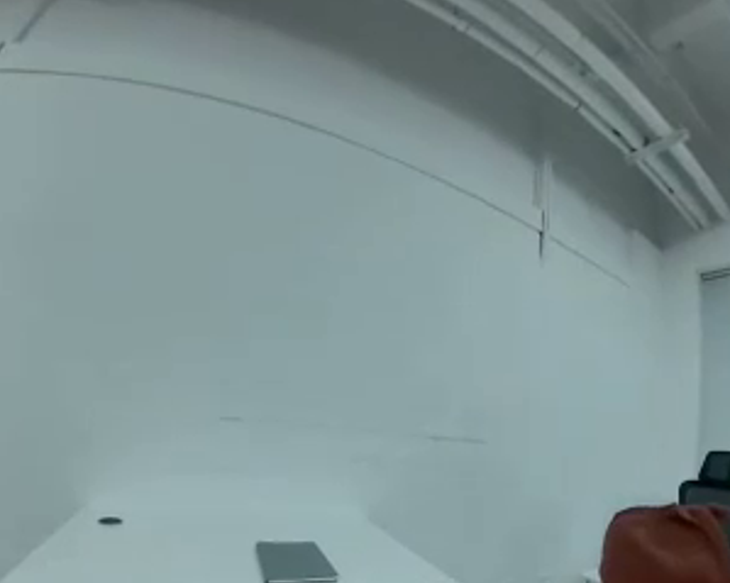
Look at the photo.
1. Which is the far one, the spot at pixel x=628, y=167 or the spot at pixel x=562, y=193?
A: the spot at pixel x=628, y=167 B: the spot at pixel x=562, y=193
A: the spot at pixel x=628, y=167
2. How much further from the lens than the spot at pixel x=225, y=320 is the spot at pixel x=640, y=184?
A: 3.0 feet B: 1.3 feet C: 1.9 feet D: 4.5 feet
D: 4.5 feet
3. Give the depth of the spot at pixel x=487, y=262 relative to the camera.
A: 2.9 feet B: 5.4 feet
B: 5.4 feet
